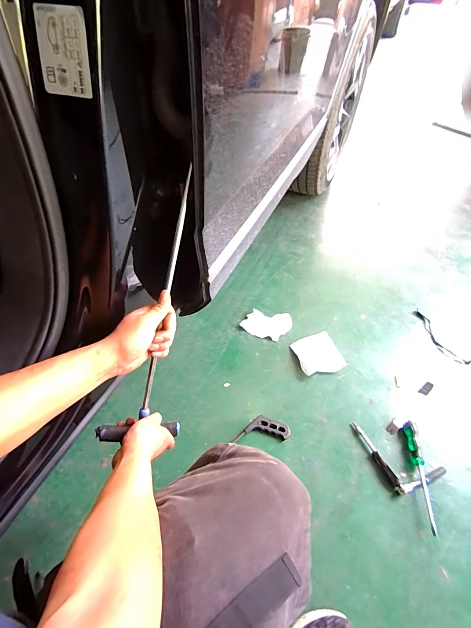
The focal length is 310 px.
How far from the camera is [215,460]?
48.3 cm

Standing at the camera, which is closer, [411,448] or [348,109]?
[411,448]

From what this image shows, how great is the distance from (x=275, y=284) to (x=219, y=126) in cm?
82.9

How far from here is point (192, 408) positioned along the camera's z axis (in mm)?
878

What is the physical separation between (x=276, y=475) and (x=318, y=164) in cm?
124.0

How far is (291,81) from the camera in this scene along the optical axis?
172.2 cm

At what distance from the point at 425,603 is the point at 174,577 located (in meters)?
0.61

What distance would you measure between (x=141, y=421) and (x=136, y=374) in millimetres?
398

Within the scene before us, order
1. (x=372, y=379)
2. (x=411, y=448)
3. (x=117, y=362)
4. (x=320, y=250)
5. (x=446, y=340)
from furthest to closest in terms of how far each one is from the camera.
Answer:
1. (x=320, y=250)
2. (x=446, y=340)
3. (x=372, y=379)
4. (x=411, y=448)
5. (x=117, y=362)

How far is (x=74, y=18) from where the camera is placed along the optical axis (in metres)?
0.29

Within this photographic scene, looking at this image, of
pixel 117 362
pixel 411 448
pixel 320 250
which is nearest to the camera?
pixel 117 362

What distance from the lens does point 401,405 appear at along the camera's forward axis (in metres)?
0.91

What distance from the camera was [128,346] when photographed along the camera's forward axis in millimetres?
446

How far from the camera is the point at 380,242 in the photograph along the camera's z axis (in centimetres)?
145.8

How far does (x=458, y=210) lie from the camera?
163.2 cm

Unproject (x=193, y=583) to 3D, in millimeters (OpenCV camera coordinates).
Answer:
(-46, 294, 336)

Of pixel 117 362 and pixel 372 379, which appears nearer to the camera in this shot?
pixel 117 362

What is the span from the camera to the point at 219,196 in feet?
1.61

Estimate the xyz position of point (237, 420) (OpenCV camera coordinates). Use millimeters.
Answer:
(7, 297, 858)

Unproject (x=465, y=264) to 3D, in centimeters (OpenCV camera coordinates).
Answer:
(100.1, -21.7, 134.3)

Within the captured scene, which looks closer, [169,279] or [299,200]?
[169,279]

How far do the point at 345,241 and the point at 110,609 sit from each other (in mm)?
1435

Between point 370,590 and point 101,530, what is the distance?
2.070ft
